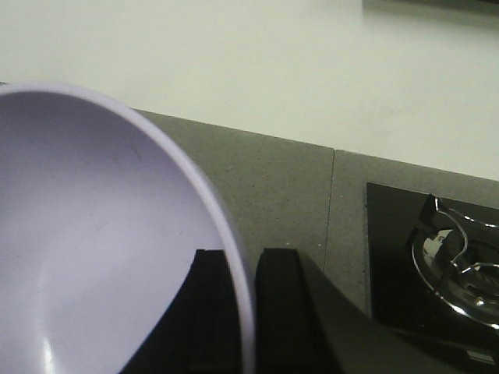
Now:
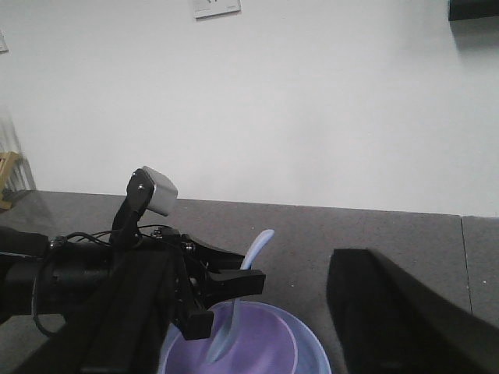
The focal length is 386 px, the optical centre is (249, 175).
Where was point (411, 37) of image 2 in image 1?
out of view
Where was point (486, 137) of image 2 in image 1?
[366, 89]
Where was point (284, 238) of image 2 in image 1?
[192, 149]
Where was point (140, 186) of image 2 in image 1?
moved
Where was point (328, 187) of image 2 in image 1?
[237, 110]
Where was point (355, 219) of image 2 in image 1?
[254, 141]
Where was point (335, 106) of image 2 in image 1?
[256, 37]
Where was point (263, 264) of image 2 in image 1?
hidden
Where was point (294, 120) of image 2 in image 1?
[217, 42]
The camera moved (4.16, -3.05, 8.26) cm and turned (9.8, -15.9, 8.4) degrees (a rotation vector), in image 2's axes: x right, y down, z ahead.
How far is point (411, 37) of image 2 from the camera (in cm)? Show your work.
In image 1: out of view, so can't triangulate
Depth ≈ 54.9 cm
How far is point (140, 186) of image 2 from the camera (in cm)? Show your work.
In image 1: it moved, so can't triangulate
Depth ≈ 31.8 cm
